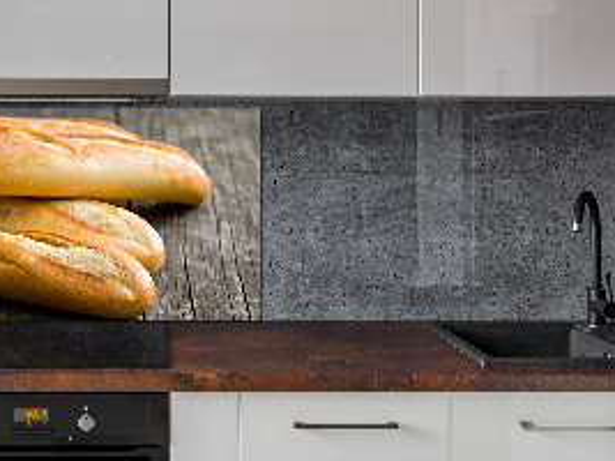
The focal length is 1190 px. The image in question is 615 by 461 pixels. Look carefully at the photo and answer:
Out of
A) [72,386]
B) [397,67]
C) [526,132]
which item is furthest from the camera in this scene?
[526,132]

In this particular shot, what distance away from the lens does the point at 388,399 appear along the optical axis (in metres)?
2.13

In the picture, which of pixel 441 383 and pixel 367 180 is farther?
pixel 367 180

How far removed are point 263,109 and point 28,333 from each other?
0.74m

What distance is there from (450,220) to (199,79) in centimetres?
77

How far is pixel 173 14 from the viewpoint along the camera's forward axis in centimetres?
234

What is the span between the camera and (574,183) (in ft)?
9.31

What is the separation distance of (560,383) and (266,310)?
0.84 metres

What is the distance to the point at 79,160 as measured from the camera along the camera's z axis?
8.79 feet

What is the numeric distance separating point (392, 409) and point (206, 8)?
33.9 inches

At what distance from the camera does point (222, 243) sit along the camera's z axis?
275cm

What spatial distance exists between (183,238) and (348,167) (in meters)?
0.42

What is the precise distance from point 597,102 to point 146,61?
42.9 inches

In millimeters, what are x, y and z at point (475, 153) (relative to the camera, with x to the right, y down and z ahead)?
(385, -178, 2809)

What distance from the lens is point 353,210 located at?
279 cm

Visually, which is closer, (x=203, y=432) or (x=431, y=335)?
(x=203, y=432)

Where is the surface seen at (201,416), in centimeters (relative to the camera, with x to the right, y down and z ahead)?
(-19, 33, 209)

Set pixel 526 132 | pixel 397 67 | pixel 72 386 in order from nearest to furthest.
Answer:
pixel 72 386 < pixel 397 67 < pixel 526 132

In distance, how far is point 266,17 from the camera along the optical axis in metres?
2.36

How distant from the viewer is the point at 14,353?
2220mm

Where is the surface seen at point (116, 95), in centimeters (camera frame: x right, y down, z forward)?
(-38, -27, 235)

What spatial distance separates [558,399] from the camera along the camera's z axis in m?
2.15
